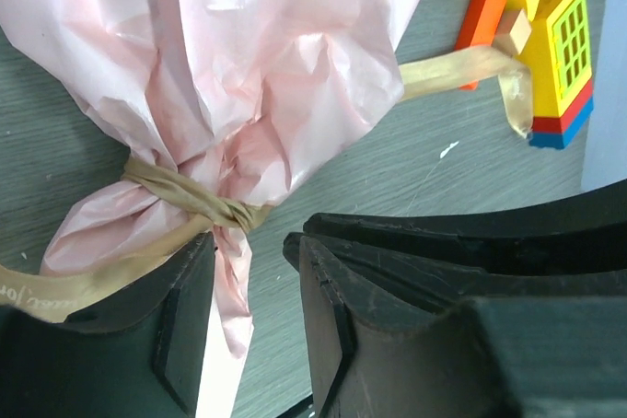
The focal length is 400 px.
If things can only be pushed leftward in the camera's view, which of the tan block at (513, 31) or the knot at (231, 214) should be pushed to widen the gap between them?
the knot
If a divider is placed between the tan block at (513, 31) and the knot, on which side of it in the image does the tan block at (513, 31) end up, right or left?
right
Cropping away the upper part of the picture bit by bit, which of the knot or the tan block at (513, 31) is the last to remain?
the knot
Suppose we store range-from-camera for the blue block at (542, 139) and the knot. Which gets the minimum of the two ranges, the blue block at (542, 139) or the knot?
the knot
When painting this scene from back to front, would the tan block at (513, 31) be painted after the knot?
no
